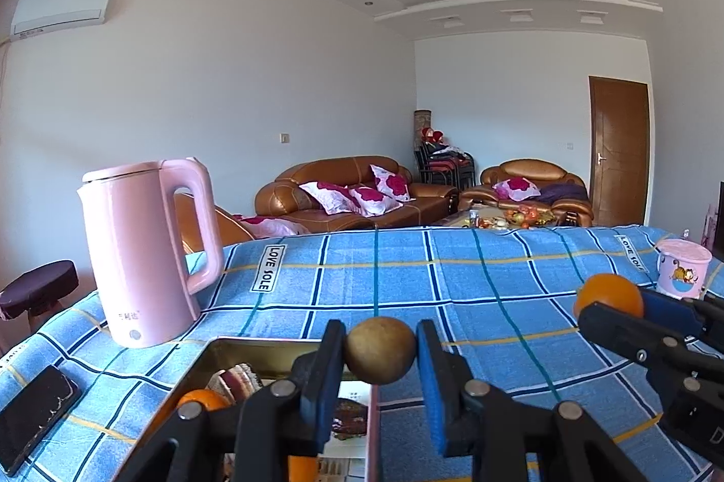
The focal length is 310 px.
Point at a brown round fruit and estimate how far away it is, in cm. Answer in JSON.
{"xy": [380, 351], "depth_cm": 10.4}
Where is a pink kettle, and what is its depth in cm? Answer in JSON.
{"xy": [144, 249], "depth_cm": 28.0}
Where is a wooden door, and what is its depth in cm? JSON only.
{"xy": [617, 152], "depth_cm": 308.1}
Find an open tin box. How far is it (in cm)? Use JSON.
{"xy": [247, 345], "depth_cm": 25.0}
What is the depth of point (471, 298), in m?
0.379
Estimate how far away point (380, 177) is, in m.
3.154
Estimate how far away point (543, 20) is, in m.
2.768
